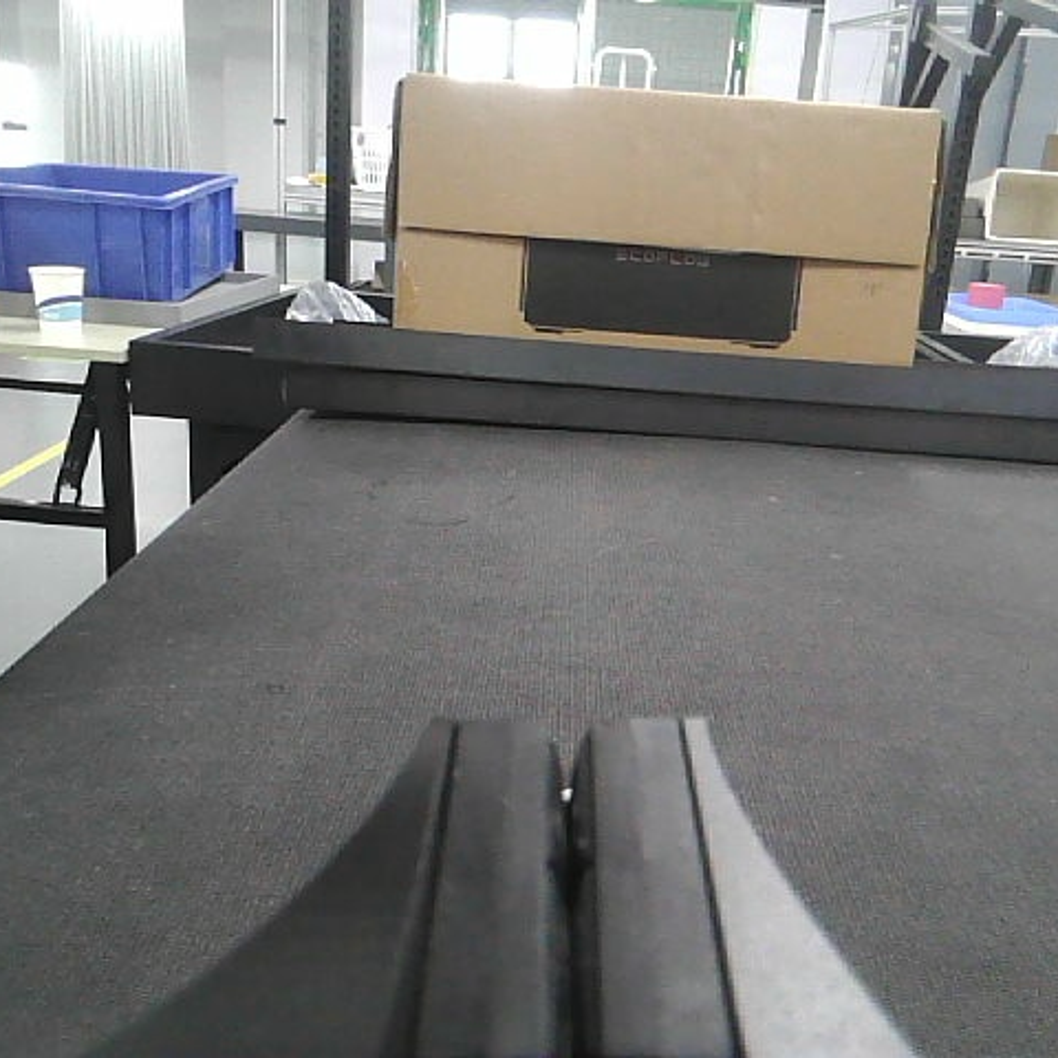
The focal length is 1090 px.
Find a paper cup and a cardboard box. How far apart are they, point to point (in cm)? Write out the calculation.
Paper cup: pixel (58, 289), depth ≈ 136.1 cm
Cardboard box: pixel (662, 208), depth ≈ 91.3 cm
Gap across the image ≈ 70.3 cm
Depth gap = 136.1 − 91.3 = 44.8 cm
Total distance = √(gap across the image² + depth gap²) = √(70.3² + 44.8²) = 83.4 cm
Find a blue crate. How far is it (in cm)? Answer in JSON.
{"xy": [100, 223], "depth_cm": 143.0}
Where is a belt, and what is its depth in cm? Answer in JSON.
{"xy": [748, 596], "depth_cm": 61.3}
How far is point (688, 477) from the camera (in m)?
0.829
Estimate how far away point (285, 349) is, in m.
0.926
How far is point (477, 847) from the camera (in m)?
0.088
